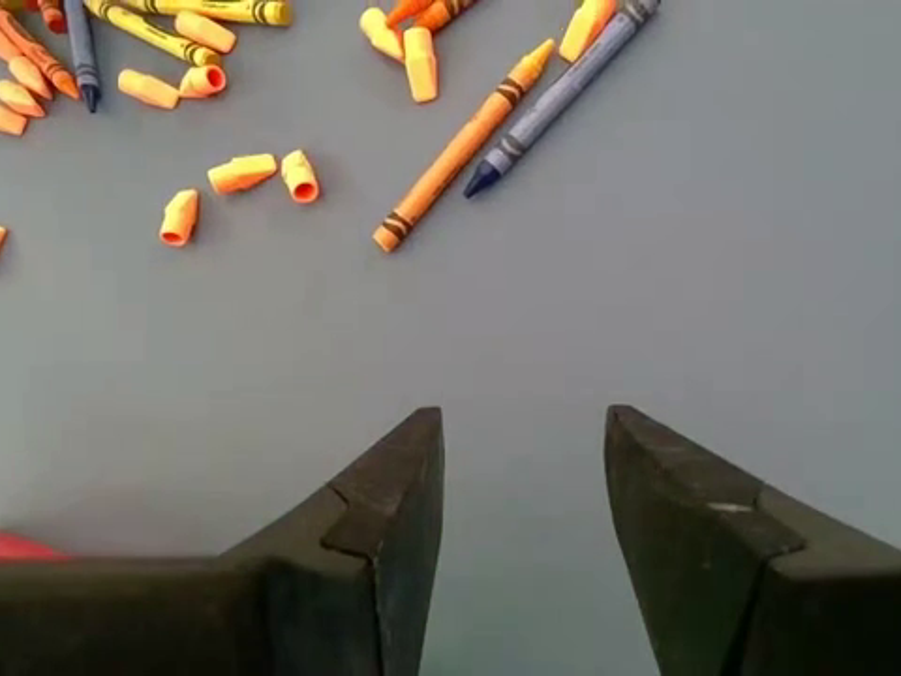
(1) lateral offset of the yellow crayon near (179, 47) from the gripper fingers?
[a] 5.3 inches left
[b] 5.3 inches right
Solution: a
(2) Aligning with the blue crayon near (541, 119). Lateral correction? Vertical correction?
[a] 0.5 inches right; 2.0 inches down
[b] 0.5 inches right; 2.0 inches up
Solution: b
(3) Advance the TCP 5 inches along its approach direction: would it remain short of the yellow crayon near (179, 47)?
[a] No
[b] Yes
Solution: b
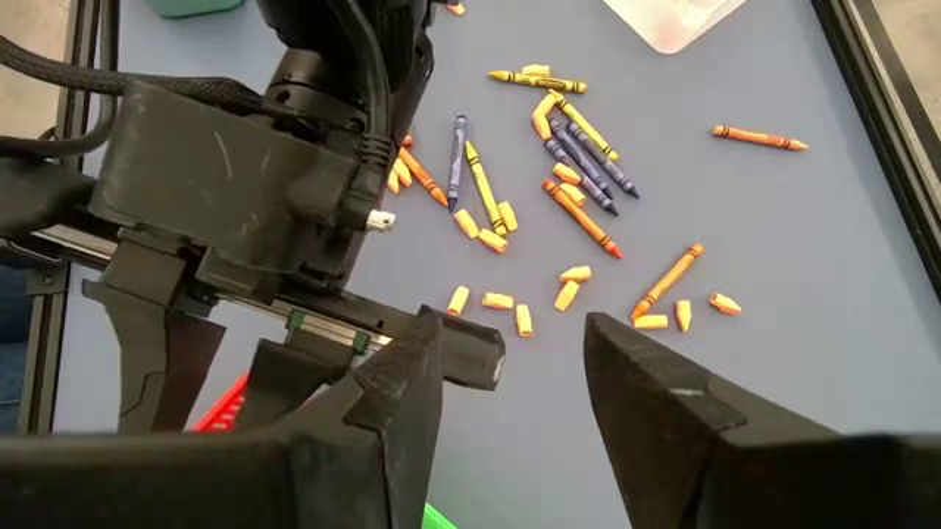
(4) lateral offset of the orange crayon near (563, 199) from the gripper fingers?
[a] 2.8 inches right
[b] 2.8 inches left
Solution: a
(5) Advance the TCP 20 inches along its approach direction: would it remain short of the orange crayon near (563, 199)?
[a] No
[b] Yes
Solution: a
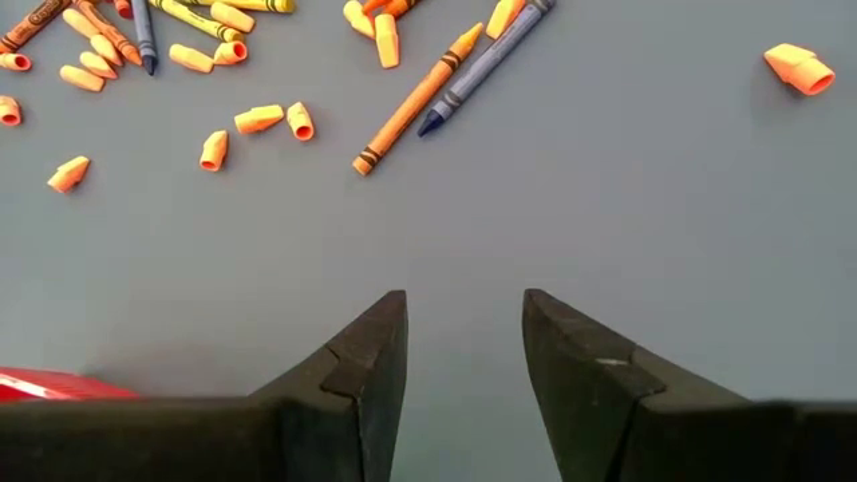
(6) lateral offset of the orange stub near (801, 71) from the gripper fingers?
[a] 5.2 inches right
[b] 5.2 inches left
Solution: a
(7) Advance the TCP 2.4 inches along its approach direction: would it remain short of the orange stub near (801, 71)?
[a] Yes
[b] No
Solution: a
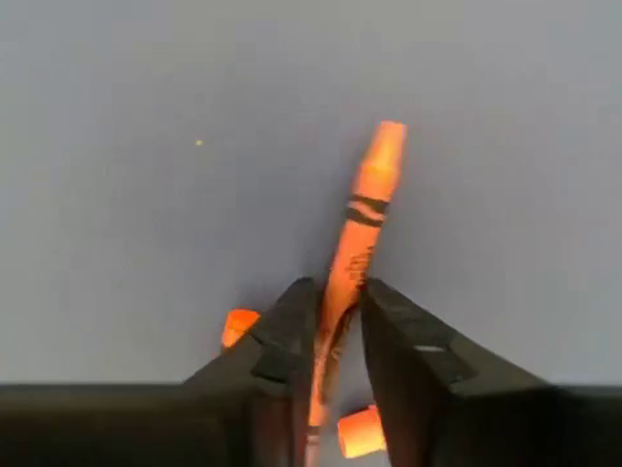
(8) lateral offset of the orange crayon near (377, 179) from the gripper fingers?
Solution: 0.3 inches right
